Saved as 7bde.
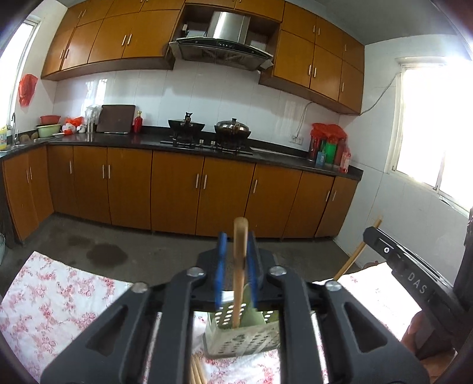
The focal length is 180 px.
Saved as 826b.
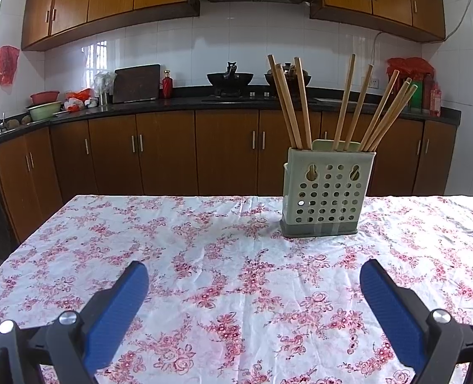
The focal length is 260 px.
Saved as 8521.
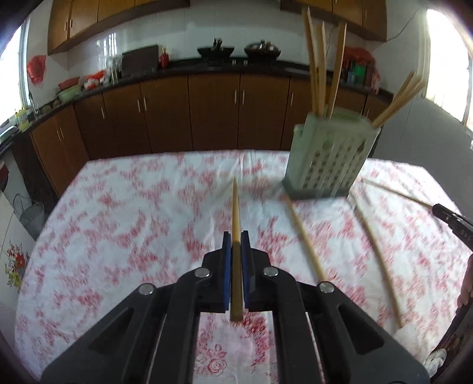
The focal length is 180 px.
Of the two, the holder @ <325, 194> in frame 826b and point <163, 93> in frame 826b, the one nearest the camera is the holder @ <325, 194> in frame 826b.
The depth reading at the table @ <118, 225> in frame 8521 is 23 centimetres.
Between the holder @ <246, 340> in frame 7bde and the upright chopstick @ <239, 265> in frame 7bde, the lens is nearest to the upright chopstick.
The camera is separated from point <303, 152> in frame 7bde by 196 centimetres.
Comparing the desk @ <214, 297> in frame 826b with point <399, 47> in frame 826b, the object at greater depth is point <399, 47> in frame 826b.
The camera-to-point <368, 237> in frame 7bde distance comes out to 15 centimetres.
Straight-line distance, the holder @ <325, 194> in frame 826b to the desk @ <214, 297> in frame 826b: 22 centimetres.
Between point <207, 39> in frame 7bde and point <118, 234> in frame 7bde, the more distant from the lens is point <118, 234> in frame 7bde.
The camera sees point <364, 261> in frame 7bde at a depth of 138 centimetres.
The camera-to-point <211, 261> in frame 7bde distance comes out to 9 centimetres.
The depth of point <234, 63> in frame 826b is 145 centimetres.
